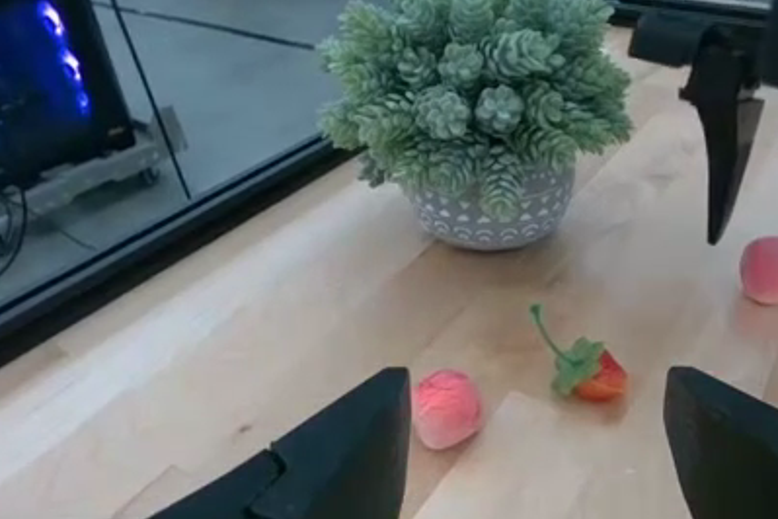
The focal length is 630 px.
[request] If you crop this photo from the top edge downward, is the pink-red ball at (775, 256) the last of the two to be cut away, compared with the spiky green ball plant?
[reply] yes
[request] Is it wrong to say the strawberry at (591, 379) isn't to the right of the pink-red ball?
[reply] no
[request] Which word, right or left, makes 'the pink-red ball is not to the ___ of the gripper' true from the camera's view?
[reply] left
